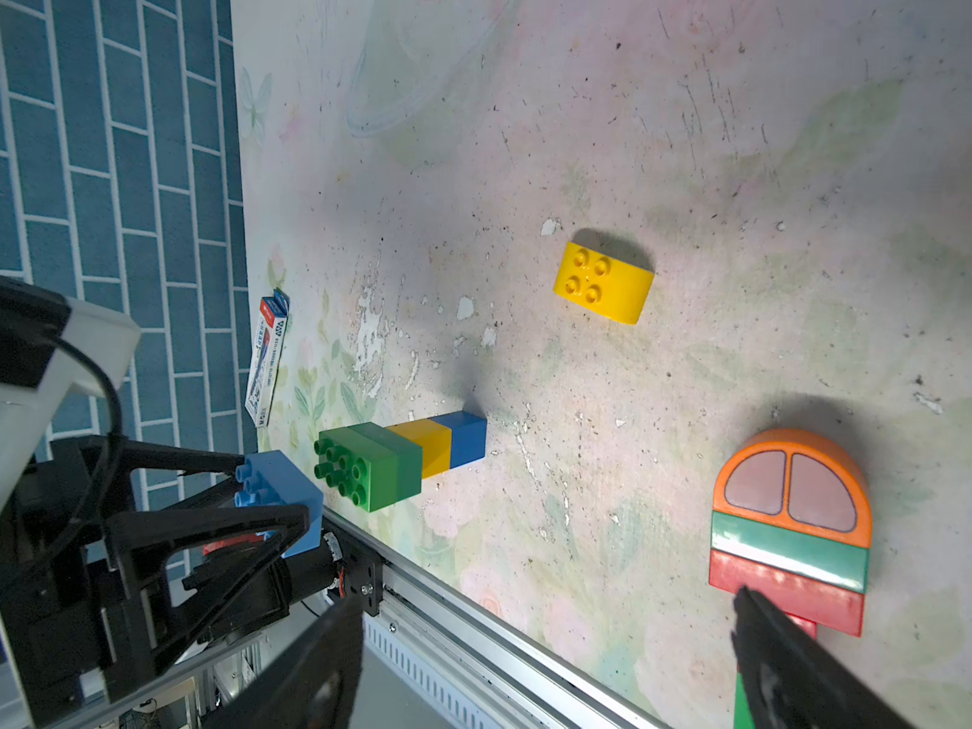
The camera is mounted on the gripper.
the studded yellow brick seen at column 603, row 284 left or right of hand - right
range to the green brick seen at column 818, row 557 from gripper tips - 14.9 cm
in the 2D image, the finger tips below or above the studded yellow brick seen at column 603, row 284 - below
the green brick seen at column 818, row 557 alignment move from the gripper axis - right by 12.1 cm, down by 5.7 cm
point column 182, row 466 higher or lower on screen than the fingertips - higher
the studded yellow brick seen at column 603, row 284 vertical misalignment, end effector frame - up by 2.4 cm
